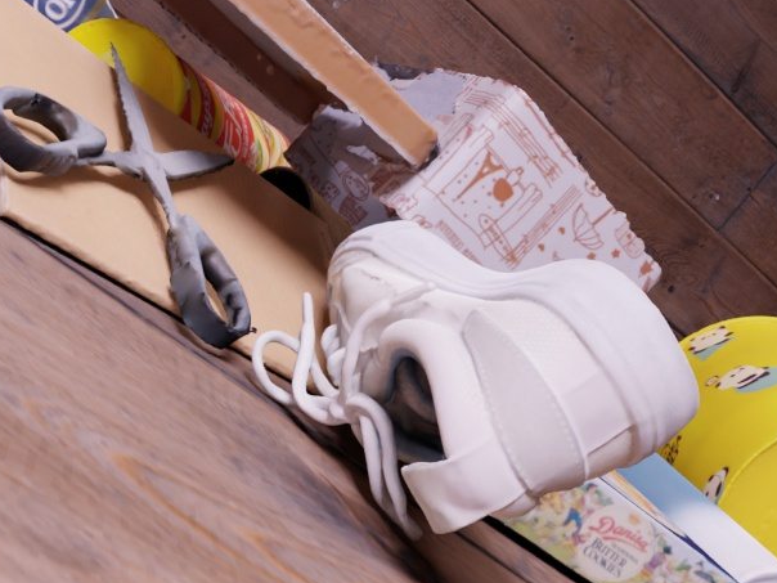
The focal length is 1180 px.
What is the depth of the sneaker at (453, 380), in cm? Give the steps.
Opposite edges: (255, 377), (695, 380)
Physical span across the line of sight ≈ 15.8 cm
Span in pixels = √((695 - 255)² + (380 - 377)²) = 440 px
Depth = focal length · physical span / span in pixels = 1180 · 15.8 / 440 = 42.4 cm
